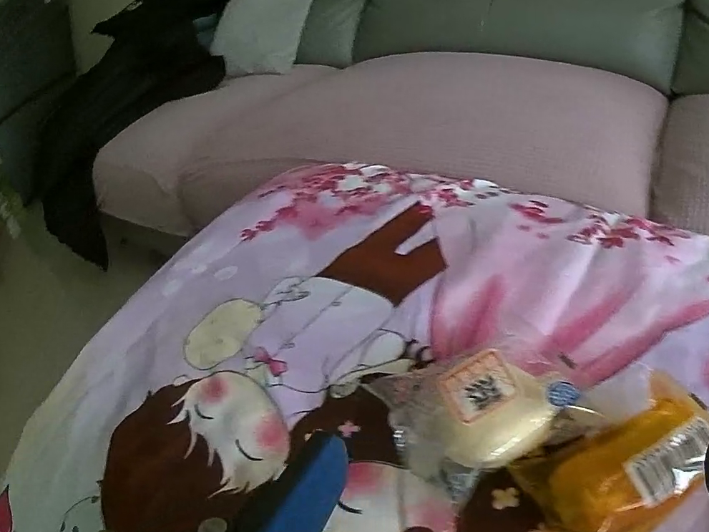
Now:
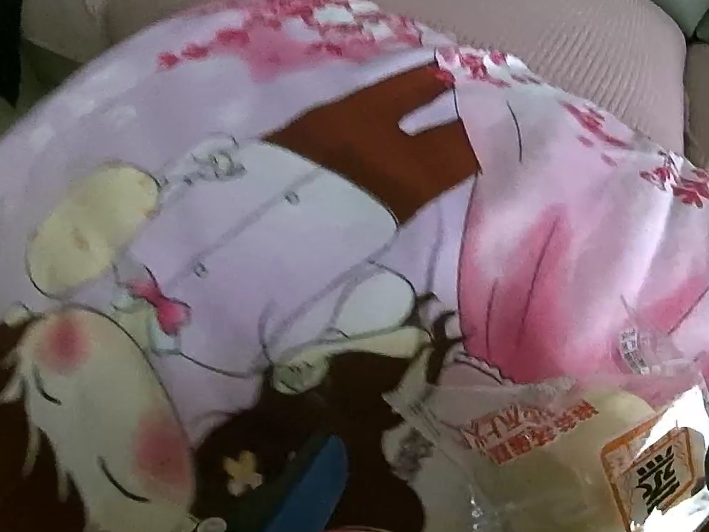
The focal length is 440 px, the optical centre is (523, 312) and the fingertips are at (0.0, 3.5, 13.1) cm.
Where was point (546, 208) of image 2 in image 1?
[488, 279]
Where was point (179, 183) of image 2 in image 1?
[273, 305]
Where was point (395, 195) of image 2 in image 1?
[392, 291]
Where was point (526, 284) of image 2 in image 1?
[472, 326]
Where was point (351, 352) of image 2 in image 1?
[371, 374]
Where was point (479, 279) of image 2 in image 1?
[442, 327]
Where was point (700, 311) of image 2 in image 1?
[615, 319]
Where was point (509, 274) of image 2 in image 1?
[461, 322]
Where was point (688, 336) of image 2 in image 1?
[602, 339]
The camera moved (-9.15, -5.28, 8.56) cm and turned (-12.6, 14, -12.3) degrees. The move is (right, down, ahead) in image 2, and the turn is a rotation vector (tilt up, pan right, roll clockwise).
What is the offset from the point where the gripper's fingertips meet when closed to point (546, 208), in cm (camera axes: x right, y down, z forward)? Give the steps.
Same point in image 1: (488, 279)
Lens distortion: small
With the camera's turn undone = (488, 279) rotated by (12.6, -14, 12.3) degrees = (391, 155)
Parallax in x = 391 - 546 = -155 px
Pixels from centre = 391 - 523 = -132 px
Depth = (focal length · move right - pixels from centre · move ahead) / parallax = (440 · (-9.15) - (-132) · 8.56) / (-155) = (-4026 - (-1129.92)) / (-155) = -2896.08 / (-155) = 18.7 cm
Right of the camera = (x - centre x) · depth / focal length = (546 - 523) · 18.7 / 440 = 1.0 cm
Down from the camera = (y - centre y) · depth / focal length = (208 - 312) · 18.7 / 440 = -4.4 cm
From the fingertips = (right, down, depth) - fingertips = (1.0, -4.4, 18.7) - (0.0, 3.5, 13.1) = (1.0, -7.9, 5.6) cm
Would the fingertips close on that exact spot? no
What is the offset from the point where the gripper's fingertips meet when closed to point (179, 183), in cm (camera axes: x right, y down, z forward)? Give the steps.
Same point in image 1: (273, 305)
Lens distortion: too large to triangulate
Estimated depth ≈ 12.4 cm
Right of the camera ≈ -13.1 cm
Down from the camera ≈ -4.9 cm
From the fingertips = (right, down, depth) - fingertips = (-13.1, -4.9, 12.4) - (0.0, 3.5, 13.1) = (-13.1, -8.4, -0.7) cm
Would the fingertips close on that exact spot? no
